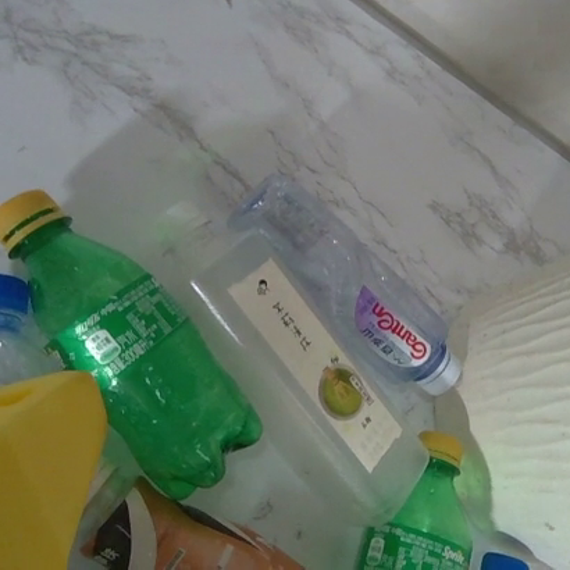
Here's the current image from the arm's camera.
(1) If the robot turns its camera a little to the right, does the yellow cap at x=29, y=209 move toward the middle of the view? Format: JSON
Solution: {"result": "no"}
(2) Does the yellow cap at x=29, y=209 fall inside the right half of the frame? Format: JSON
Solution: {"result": "no"}
